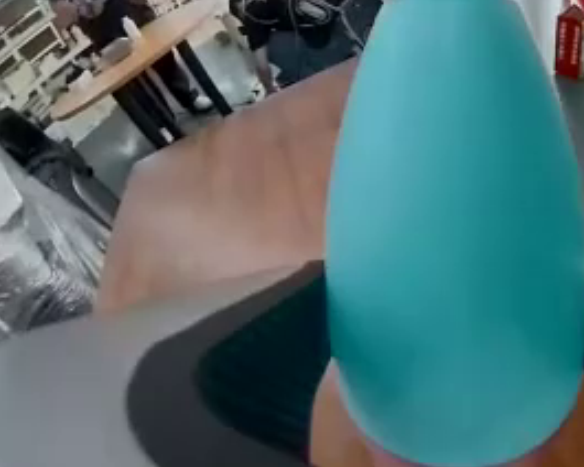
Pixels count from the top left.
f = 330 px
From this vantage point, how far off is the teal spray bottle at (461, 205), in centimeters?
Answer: 5.7 centimeters
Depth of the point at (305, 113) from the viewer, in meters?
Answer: 0.535 meters
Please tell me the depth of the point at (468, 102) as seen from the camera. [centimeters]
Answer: 5.2 centimeters
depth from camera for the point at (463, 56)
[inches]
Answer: 2.0 inches
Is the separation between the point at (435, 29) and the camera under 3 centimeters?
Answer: No
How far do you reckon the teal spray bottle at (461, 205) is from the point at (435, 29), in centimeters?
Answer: 3.6 centimeters
